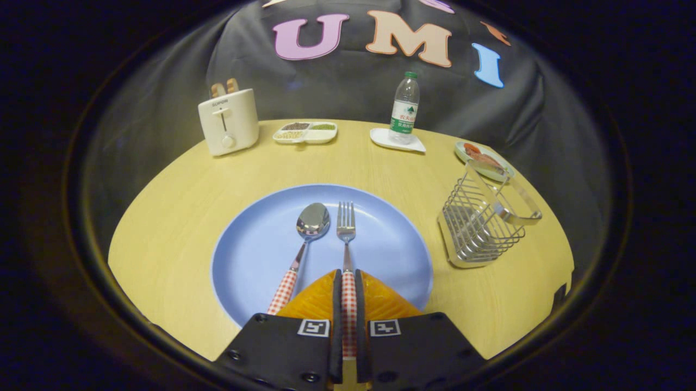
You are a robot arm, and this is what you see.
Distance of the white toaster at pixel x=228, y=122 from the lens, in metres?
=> 0.267m
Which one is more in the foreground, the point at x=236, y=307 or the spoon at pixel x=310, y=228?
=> The point at x=236, y=307
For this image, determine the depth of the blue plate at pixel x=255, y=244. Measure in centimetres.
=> 16.4cm
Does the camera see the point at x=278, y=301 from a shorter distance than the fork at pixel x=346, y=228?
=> Yes
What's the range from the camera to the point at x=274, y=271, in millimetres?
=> 146mm
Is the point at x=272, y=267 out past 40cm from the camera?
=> No
